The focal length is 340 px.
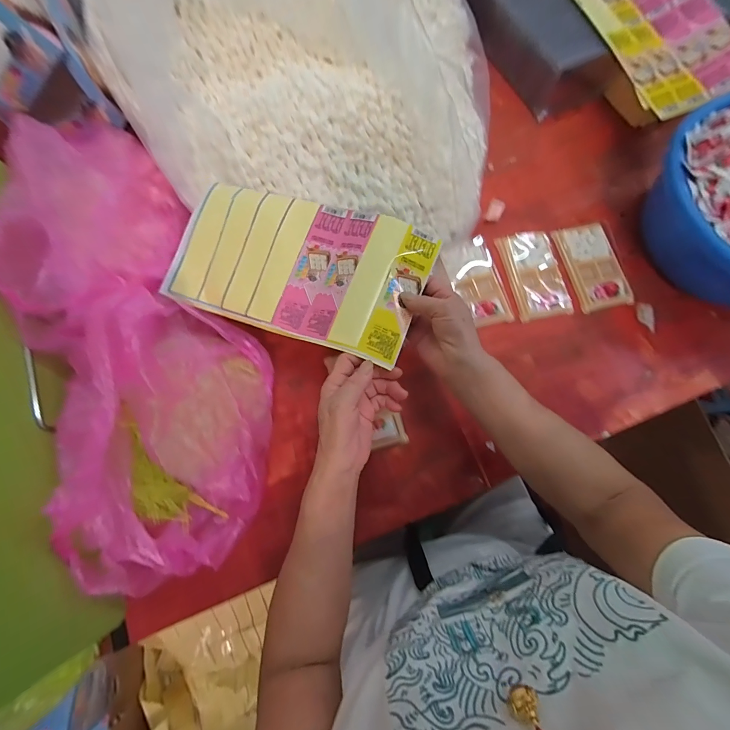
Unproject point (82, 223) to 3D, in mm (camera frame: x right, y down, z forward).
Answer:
(-334, -167, 398)

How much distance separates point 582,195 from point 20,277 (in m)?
0.78

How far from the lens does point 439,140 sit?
503mm

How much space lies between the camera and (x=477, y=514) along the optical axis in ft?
1.77

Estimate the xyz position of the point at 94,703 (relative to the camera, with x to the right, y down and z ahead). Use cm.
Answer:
(-52.5, 65.7, 65.4)

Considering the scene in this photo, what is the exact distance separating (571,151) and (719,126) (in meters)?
0.18

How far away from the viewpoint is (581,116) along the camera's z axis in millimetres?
582

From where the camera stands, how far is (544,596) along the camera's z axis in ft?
0.84

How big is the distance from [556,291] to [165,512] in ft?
2.02

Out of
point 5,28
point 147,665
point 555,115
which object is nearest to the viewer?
point 5,28

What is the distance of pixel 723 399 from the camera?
700 mm

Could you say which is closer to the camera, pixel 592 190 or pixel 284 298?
pixel 284 298

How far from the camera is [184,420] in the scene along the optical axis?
38.8 centimetres

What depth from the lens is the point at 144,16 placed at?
0.51m

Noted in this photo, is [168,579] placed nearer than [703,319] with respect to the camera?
Yes

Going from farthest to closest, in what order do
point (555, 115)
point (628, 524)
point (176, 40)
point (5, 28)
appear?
point (555, 115) > point (176, 40) > point (5, 28) > point (628, 524)

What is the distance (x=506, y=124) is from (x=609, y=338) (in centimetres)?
40.8

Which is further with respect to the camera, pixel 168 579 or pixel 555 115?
pixel 555 115

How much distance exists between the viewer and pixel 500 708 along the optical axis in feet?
0.68

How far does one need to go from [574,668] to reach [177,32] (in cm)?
88.8

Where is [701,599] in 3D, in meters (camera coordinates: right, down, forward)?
(0.217, 0.151, 0.217)

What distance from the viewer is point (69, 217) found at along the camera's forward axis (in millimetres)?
383

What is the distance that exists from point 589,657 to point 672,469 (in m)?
0.71
